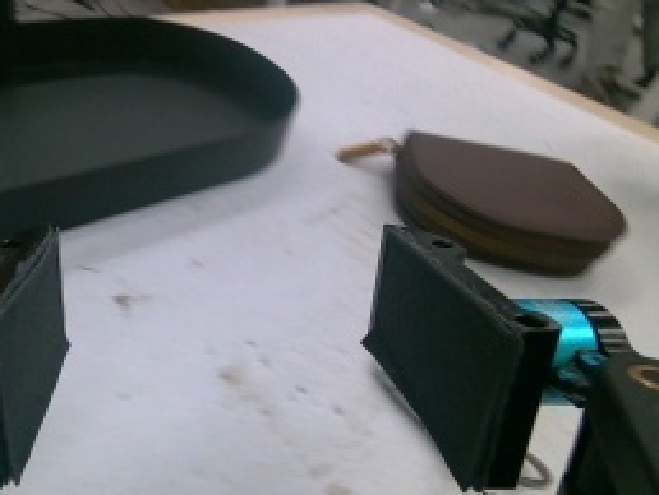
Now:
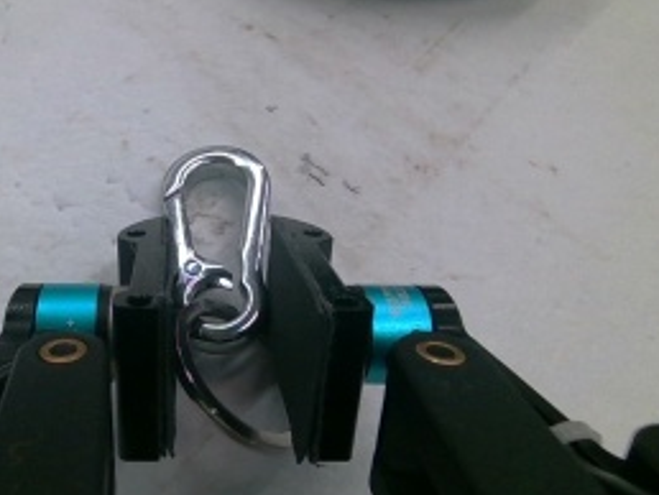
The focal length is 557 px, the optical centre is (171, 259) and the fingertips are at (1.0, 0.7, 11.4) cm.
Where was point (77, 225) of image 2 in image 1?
[351, 362]
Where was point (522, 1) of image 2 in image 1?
[582, 286]
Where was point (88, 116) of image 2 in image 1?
[346, 305]
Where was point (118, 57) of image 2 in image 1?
[355, 275]
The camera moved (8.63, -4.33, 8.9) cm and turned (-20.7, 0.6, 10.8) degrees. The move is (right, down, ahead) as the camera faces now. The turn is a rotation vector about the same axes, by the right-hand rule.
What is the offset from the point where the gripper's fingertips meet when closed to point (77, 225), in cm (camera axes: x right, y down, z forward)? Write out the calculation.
Match in image 1: (351, 362)
Lens distortion: small
Without the rotation = (351, 362) rotated by (20.7, -0.6, -10.8) degrees = (343, 124)
Shift in x = 343 - 77 = 266 px
Pixels from centre = 343 - 171 = 172 px
Depth = (focal length * move right - pixels from centre * move ahead) / shift = (557 * 8.63 - 172 * 8.9) / 266 = (4806.91 - 1530.8) / 266 = 3276.11 / 266 = 12.3 cm
Right of the camera = (x - centre x) * depth / focal length = (77 - 171) * 12.3 / 557 = -2.1 cm
Down from the camera = (y - centre y) * depth / focal length = (225 - 259) * 12.3 / 557 = -0.8 cm
From the fingertips = (right, down, depth) - fingertips = (-2.1, -0.8, 12.3) - (1.0, 0.7, 11.4) = (-3.1, -1.5, 0.9) cm
If I closed now, would that point be between the fingertips? maybe
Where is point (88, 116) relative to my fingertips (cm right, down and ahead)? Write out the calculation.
Match in image 1: (346, 305)
Lens distortion: small
Without the rotation = (346, 305) rotated by (20.7, -0.6, -10.8) degrees = (334, 65)
Shift in x = 334 - 88 = 246 px
Pixels from centre = 334 - 171 = 163 px
Depth = (focal length * move right - pixels from centre * move ahead) / shift = (557 * 8.63 - 163 * 8.9) / 246 = (4806.91 - 1450.7) / 246 = 3356.21 / 246 = 13.6 cm
Right of the camera = (x - centre x) * depth / focal length = (88 - 171) * 13.6 / 557 = -2.0 cm
Down from the camera = (y - centre y) * depth / focal length = (116 - 259) * 13.6 / 557 = -3.5 cm
From the fingertips = (right, down, depth) - fingertips = (-2.0, -3.5, 13.6) - (1.0, 0.7, 11.4) = (-3.0, -4.2, 2.2) cm
If I closed now, would that point be between the fingertips? no
